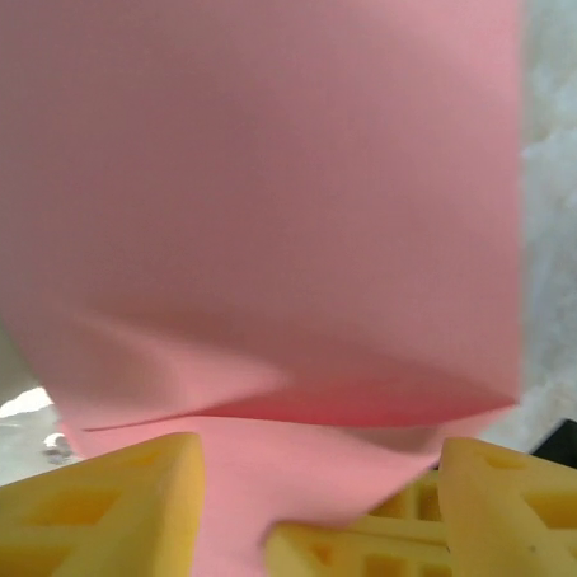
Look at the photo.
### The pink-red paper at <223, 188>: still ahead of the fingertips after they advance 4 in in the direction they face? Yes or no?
no

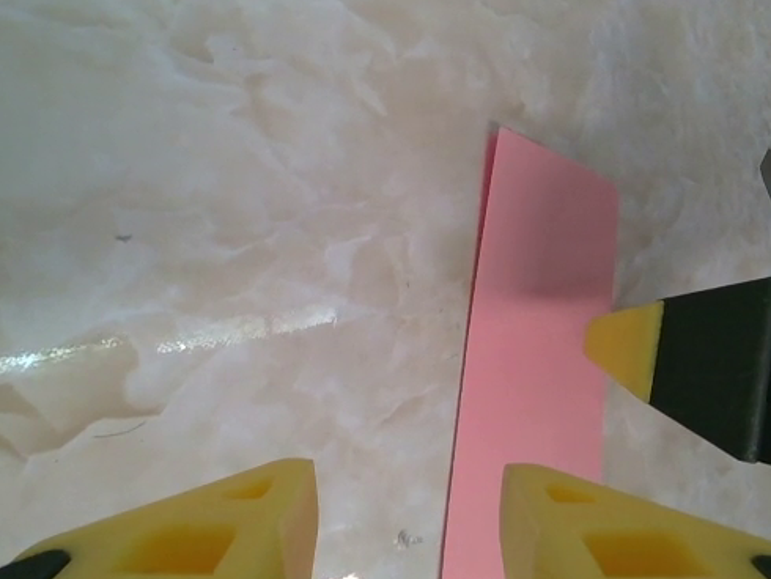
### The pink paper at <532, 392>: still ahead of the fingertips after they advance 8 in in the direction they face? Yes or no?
no

